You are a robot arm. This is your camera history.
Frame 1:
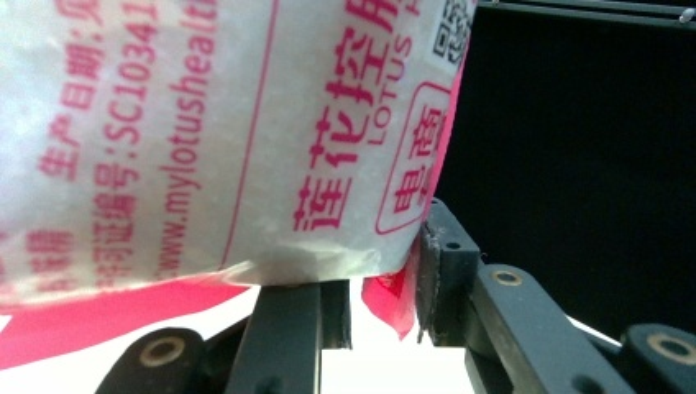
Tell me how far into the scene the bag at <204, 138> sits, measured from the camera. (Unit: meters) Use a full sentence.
By my estimate, the bag at <204, 138> is 0.051 metres from the camera.

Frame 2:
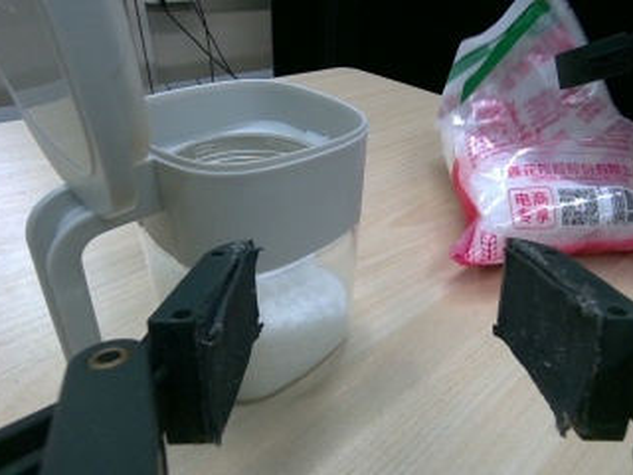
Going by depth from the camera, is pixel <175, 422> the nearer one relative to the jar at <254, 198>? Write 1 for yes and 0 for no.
1

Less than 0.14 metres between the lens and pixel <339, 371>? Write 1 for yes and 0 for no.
0

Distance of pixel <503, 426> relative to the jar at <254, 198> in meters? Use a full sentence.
The distance from the jar at <254, 198> to pixel <503, 426> is 0.134 metres.

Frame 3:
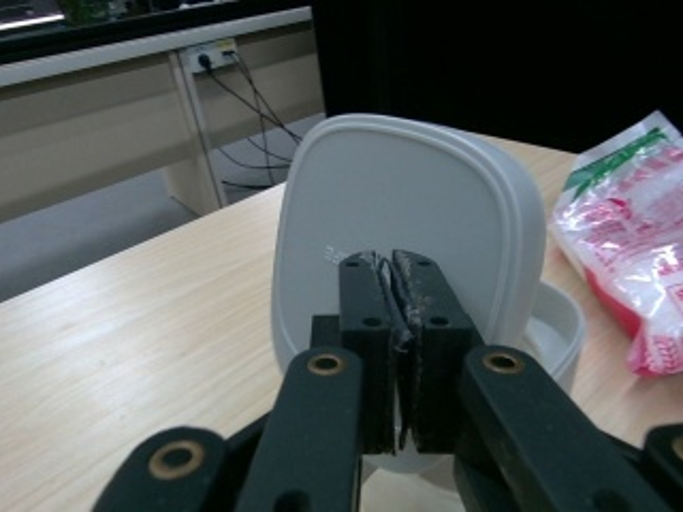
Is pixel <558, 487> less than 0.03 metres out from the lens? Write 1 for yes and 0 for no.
0

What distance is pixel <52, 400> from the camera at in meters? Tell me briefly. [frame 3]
Looking through the camera, pixel <52, 400> is about 0.344 metres away.

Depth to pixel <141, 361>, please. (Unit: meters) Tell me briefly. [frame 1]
The range from the camera to pixel <141, 361> is 0.054 metres.

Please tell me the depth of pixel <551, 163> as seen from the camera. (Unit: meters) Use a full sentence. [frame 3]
The estimated depth of pixel <551, 163> from the camera is 0.474 metres.

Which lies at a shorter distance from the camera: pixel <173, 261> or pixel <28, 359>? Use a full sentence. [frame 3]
Between pixel <173, 261> and pixel <28, 359>, the one that comes first in depth is pixel <28, 359>.

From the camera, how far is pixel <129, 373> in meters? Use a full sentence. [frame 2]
Relative to the camera, pixel <129, 373> sits at a depth of 0.064 metres.

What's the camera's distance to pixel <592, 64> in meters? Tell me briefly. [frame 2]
Along the camera's viewing axis, pixel <592, 64> is 0.251 metres out.

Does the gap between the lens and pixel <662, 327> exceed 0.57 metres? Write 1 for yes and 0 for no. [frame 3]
0

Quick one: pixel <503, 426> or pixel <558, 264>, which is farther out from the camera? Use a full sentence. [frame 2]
As for pixel <558, 264> and pixel <503, 426>, the farther away is pixel <503, 426>.

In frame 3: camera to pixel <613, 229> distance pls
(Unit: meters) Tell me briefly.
The camera depth at pixel <613, 229> is 0.296 metres.

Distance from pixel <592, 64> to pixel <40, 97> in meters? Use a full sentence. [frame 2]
A straight line from pixel <40, 97> to pixel <592, 64> would be 0.286 metres long.

